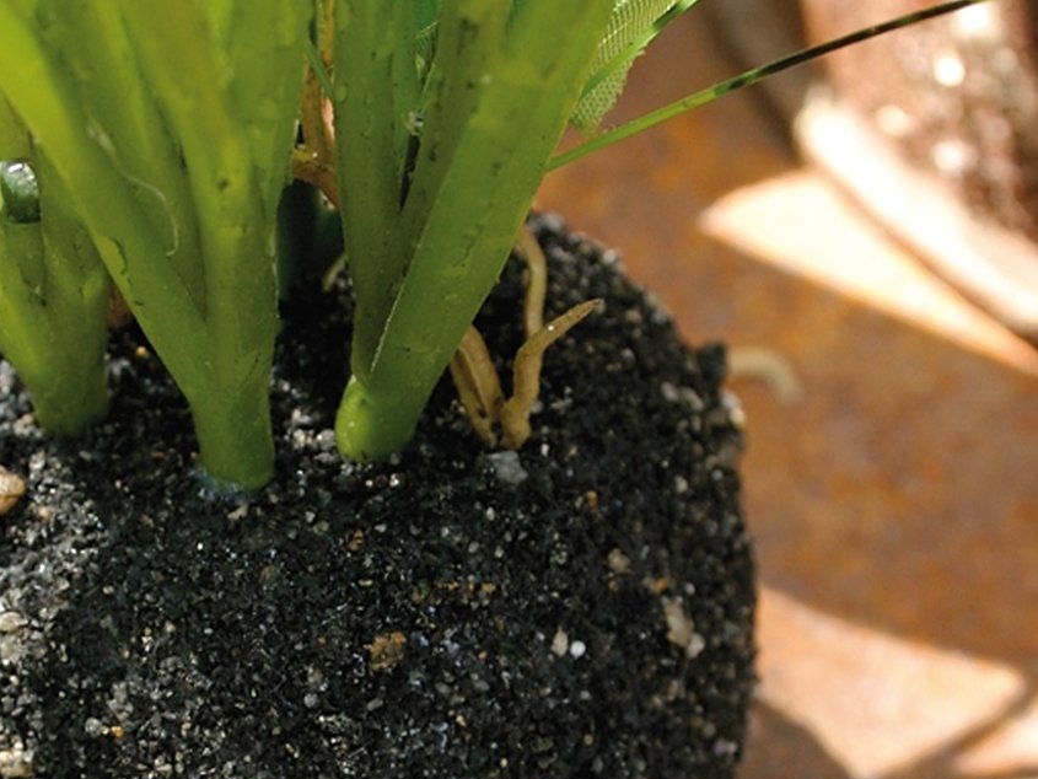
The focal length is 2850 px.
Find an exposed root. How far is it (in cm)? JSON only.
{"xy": [526, 363], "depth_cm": 27.9}
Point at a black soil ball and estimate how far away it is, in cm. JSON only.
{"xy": [292, 681], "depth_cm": 27.1}
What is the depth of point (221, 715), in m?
0.271
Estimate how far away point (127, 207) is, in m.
0.245
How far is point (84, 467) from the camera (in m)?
0.284
